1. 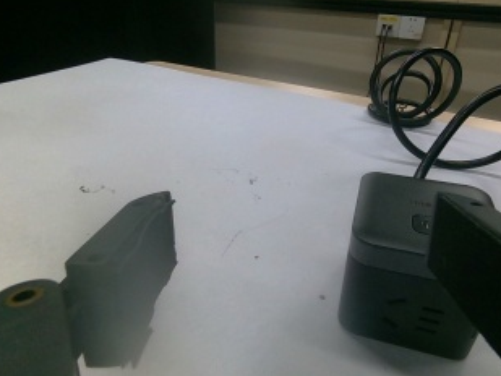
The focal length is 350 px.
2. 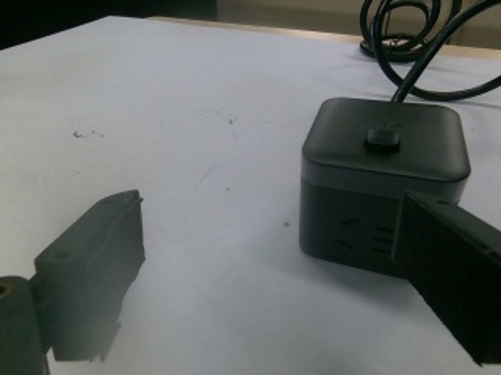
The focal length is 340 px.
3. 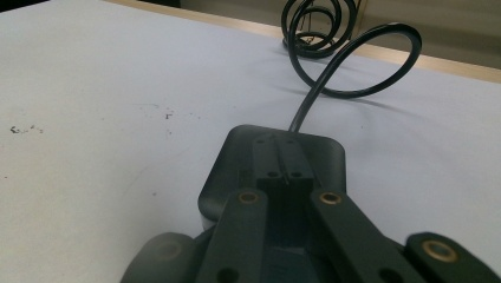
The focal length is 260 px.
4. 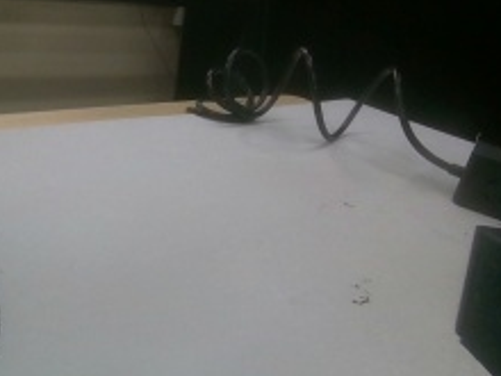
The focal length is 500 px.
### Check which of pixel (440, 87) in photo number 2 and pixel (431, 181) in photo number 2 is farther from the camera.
pixel (440, 87) in photo number 2

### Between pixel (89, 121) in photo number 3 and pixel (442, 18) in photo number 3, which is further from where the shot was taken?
pixel (442, 18) in photo number 3

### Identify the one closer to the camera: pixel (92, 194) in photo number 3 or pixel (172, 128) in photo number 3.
pixel (92, 194) in photo number 3

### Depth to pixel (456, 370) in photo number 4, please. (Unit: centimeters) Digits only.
24.7

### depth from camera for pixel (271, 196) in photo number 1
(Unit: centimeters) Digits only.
26.2

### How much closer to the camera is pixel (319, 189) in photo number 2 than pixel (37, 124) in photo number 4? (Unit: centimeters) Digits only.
32.5

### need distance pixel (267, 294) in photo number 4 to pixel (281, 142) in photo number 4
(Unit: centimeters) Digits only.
26.0

